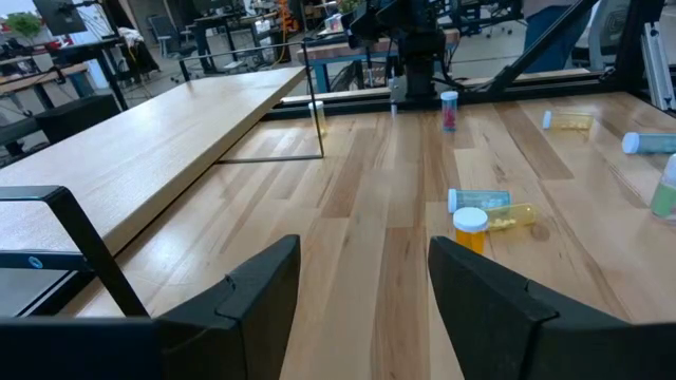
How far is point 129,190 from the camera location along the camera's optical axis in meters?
0.214

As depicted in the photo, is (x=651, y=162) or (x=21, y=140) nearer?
(x=651, y=162)

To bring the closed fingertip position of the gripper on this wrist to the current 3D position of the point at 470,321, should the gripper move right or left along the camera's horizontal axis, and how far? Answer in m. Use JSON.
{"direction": "right", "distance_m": 0.021}

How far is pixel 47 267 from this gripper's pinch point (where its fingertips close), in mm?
166

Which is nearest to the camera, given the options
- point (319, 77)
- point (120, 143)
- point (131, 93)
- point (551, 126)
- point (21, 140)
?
point (120, 143)

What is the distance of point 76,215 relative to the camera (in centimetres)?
15.2

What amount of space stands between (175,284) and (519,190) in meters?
0.391

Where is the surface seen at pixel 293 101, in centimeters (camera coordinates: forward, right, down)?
(81.2, -11.2, -21.6)

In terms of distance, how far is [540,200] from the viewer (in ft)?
1.237

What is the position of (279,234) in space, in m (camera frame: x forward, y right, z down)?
(0.393, -0.070, 0.048)

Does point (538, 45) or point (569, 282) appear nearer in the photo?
point (569, 282)

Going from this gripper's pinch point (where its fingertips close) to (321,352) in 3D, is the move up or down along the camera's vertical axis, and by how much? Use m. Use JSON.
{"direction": "down", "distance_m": 0.101}

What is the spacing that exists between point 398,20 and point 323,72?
1179 millimetres

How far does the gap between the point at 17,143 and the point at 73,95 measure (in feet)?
2.421

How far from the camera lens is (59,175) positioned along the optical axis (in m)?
0.257

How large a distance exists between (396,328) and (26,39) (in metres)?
4.766

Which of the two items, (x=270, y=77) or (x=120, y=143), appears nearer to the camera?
(x=120, y=143)

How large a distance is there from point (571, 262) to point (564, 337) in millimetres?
294

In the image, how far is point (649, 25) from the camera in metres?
0.548

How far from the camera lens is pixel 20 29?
3.357 meters

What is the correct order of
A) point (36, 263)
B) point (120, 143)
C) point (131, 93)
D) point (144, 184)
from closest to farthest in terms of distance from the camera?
point (36, 263) < point (144, 184) < point (120, 143) < point (131, 93)

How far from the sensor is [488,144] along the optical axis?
1.674 feet

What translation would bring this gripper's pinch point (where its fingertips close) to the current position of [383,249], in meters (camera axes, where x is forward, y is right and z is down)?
(0.235, 0.034, 0.038)

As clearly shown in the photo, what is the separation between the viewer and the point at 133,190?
21.3 cm

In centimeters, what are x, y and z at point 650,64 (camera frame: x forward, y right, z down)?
(54.8, 50.1, -20.7)

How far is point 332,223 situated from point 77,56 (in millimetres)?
4138

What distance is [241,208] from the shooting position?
18.07 inches
